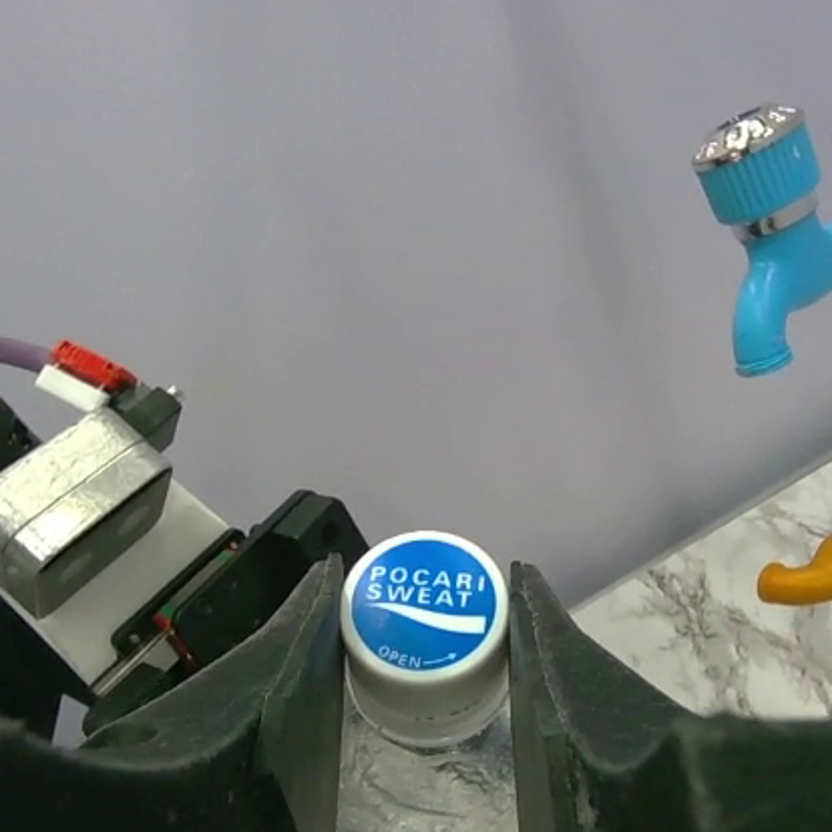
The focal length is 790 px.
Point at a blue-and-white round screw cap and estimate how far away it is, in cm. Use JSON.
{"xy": [425, 599], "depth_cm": 12.3}
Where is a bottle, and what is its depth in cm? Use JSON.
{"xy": [414, 660], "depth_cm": 11.7}
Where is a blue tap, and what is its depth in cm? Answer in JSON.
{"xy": [758, 167], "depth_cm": 25.7}
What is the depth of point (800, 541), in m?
0.753
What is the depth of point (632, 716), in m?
0.076
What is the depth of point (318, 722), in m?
0.078
